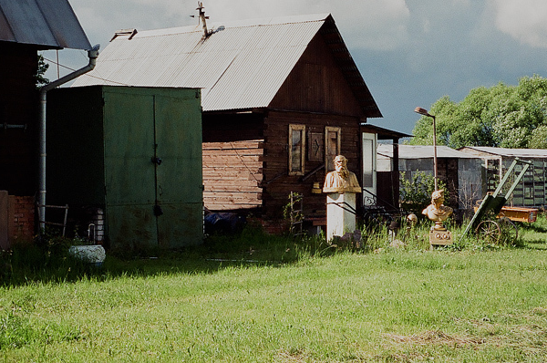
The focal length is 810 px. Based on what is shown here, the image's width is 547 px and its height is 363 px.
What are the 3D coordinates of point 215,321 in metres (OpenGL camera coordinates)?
(-0.60, -1.45, -8.48)

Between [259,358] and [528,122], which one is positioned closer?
[259,358]

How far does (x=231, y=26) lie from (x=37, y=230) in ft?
37.7

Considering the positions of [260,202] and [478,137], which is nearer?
[260,202]

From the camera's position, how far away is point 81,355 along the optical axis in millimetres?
6956

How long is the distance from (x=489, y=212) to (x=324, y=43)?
730 cm

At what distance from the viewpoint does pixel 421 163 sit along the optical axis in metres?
33.2

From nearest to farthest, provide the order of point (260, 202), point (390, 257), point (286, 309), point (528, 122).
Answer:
1. point (286, 309)
2. point (390, 257)
3. point (260, 202)
4. point (528, 122)

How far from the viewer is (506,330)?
8.14 metres

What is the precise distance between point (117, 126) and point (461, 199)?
61.9ft

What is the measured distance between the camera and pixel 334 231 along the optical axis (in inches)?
672

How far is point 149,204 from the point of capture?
15.5 metres

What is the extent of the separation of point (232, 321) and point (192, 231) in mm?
8027

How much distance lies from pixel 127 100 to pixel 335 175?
185 inches

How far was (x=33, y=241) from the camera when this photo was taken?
552 inches

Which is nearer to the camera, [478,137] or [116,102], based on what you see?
[116,102]

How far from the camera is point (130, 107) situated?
15.4 metres

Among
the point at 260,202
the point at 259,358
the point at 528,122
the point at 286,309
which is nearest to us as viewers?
the point at 259,358

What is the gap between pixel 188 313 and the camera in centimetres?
901

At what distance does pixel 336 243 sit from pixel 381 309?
7.25 m

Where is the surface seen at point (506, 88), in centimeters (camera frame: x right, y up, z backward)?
(1904, 756, -6592)

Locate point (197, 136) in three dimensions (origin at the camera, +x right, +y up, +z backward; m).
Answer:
(-1.55, 0.92, -16.67)

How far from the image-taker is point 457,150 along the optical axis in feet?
111
